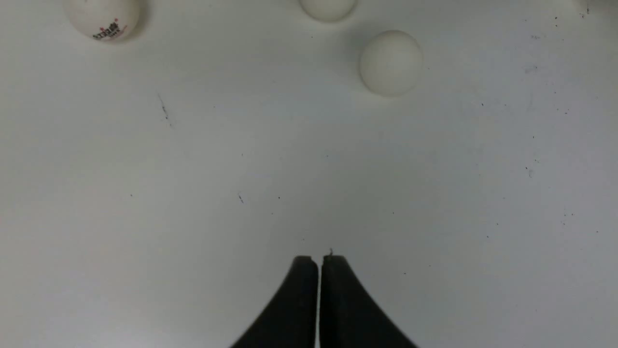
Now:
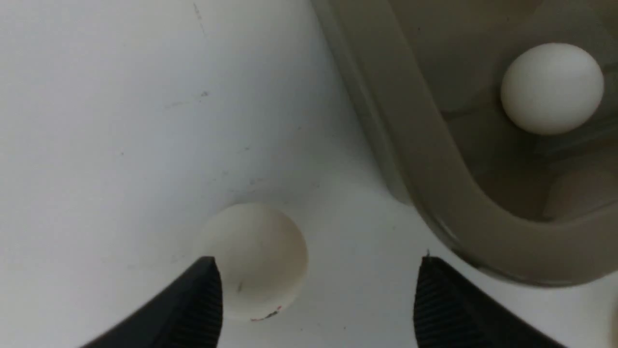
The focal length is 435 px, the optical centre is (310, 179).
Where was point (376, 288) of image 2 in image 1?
[197, 38]
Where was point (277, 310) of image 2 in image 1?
[115, 22]
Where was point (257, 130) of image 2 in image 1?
out of view
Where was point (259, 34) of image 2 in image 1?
out of view
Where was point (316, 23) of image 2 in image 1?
out of view
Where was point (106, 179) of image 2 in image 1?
out of view
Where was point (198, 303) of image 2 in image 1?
on the gripper
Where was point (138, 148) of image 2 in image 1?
out of view
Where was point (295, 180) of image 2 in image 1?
out of view
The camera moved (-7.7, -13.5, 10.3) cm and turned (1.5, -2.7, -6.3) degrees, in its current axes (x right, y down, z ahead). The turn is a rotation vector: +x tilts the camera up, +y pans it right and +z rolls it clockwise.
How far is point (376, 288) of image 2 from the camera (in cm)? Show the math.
In image 1: (197, 38)
Lens distortion: small
Corrected for the turn = (197, 38) rotated by (-1.5, 2.7, 6.3) degrees = (235, 42)
Shift in y = 42 - 288 = -246 px
Pixels from centre = 42 - 179 = -137 px
Depth = (focal length × move down - pixels from centre × move ahead) / shift = (435 × (-13.5) - (-137) × 10.3) / (-246) = (-5872.5 - (-1411.1)) / (-246) = -4461.4 / (-246) = 18.1 cm
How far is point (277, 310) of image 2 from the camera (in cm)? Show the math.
In image 1: (115, 22)
Lens distortion: small
Corrected for the turn = (115, 22) rotated by (-1.5, 2.7, 6.3) degrees = (158, 19)
Shift in y = 19 - 310 = -291 px
Pixels from centre = 19 - 179 = -160 px
Depth = (focal length × move down - pixels from centre × move ahead) / shift = (435 × (-13.5) - (-160) × 10.3) / (-291) = (-5872.5 - (-1648)) / (-291) = -4224.5 / (-291) = 14.5 cm
